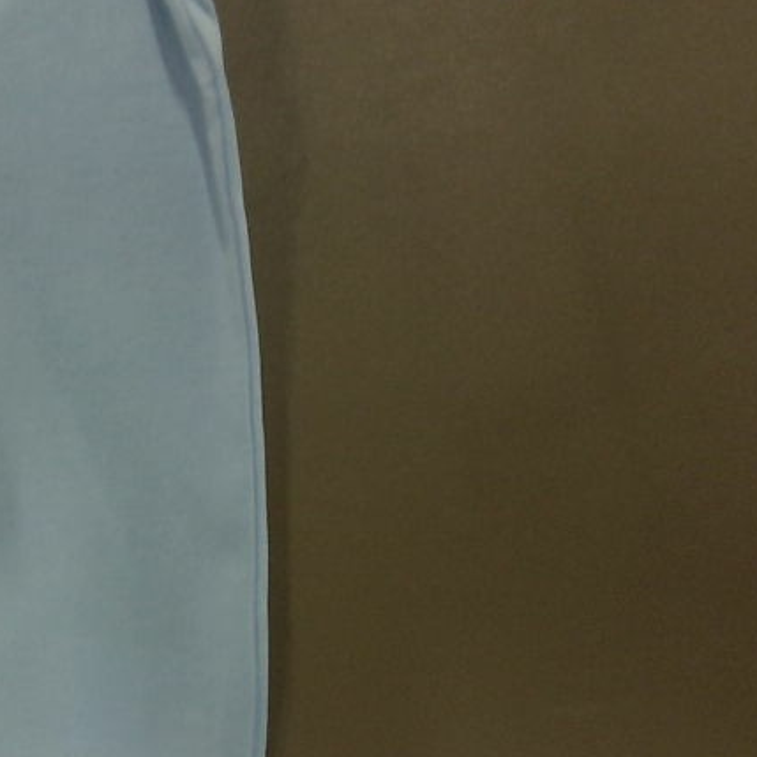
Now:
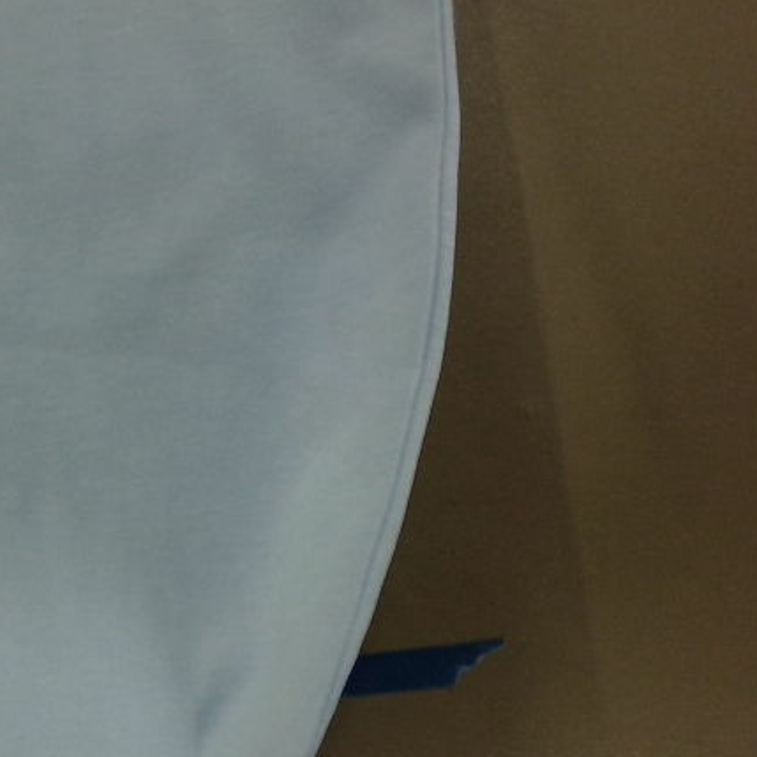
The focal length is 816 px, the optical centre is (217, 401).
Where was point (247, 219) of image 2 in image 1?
[78, 608]
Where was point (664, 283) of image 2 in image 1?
[446, 698]
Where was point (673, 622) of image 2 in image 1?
out of view
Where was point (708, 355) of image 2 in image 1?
out of view
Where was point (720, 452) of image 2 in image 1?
out of view
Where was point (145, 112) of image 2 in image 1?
out of view
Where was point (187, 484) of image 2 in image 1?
out of view
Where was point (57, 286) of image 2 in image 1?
out of view
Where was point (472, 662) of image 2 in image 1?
out of view
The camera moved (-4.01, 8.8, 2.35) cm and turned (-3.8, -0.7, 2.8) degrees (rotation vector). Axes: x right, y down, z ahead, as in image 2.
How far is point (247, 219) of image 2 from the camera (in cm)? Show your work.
In image 1: (78, 608)
Lens distortion: small
Corrected for the turn = (78, 608) rotated by (3.8, 0.7, -2.8) degrees = (99, 557)
Parallax in y = 557 - 219 = 338 px
Pixels from centre = 557 - 401 = 156 px
Depth = (focal length * move down - pixels from centre * move ahead) / parallax = (816 * 8.8 - 156 * 2.35) / 338 = (7180.8 - 366.6) / 338 = 6814.2 / 338 = 20.2 cm
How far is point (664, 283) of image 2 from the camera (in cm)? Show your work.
In image 1: (446, 698)
Lens distortion: small
Corrected for the turn = (446, 698) rotated by (3.8, 0.7, -2.8) degrees = (465, 628)
Parallax in y = 628 - 283 = 345 px
Pixels from centre = 628 - 401 = 227 px
Depth = (focal length * move down - pixels from centre * move ahead) / parallax = (816 * 8.8 - 227 * 2.35) / 345 = (7180.8 - 533.45) / 345 = 6647.35 / 345 = 19.3 cm
